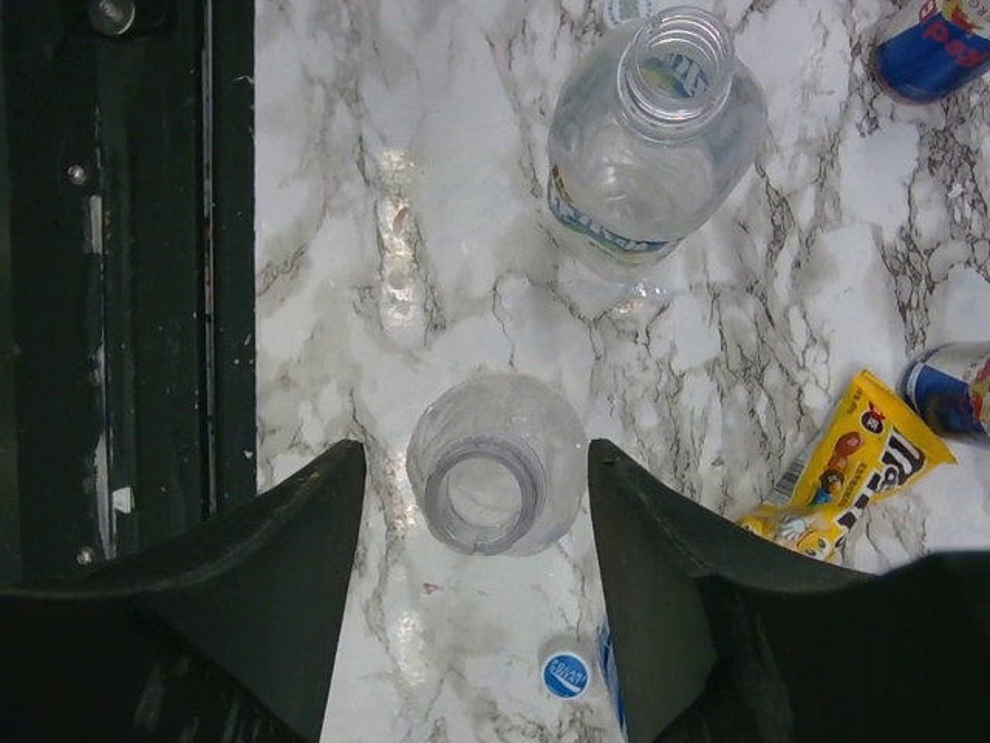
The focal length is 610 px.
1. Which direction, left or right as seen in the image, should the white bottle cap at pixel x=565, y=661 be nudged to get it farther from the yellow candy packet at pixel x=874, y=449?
Left.
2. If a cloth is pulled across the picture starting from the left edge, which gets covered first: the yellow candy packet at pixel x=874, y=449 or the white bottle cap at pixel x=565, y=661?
The white bottle cap.
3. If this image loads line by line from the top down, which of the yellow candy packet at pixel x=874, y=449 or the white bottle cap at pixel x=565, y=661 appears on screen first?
The yellow candy packet.
